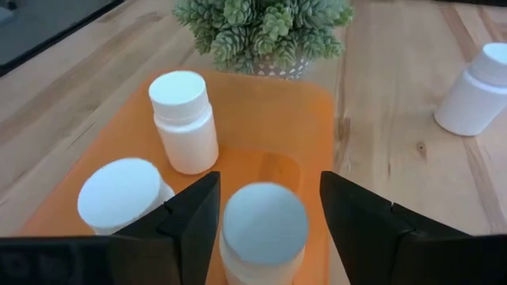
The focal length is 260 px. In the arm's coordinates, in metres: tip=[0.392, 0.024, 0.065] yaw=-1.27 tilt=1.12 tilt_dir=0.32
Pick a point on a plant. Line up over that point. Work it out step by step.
Plant: pixel (265, 30)
Spot straight below the gripper: (276, 190)
Gap right in the picture ~ 0.000 m
Gap up in the picture ~ 0.121 m
Picture right, in the arm's axes = (cos(yaw), sin(yaw)) = (cos(-1.27), sin(-1.27)) = (0.296, -0.955)
Picture up, in the arm's axes = (-sin(yaw), cos(yaw)) = (0.955, 0.296)
Move = gap right * picture right + gap up * picture up = 0.000 * (0.296, -0.955) + 0.121 * (0.955, 0.296) = (0.116, 0.036) m
Target = tip + move = (0.392, 0.024) + (0.116, 0.036) = (0.508, 0.060) m
Length of the move = sqrt(0.116**2 + 0.036**2) = 0.121 m
Lined up to begin with (within 0.02 m)? 0.121 >= 0.02, so no
